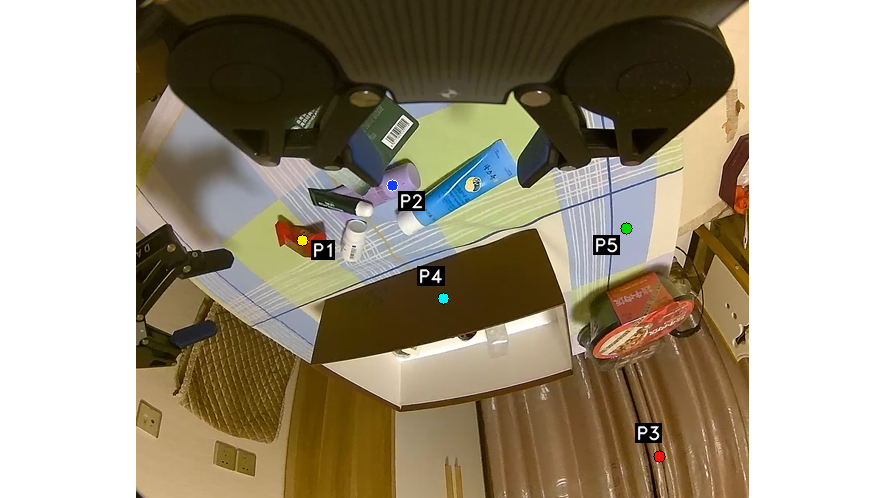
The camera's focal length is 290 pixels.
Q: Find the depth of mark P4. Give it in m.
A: 0.334
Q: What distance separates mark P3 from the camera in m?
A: 0.780
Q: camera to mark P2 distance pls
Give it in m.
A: 0.270
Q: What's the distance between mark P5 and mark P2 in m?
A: 0.322
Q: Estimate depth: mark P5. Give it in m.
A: 0.354
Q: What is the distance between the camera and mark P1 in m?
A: 0.313
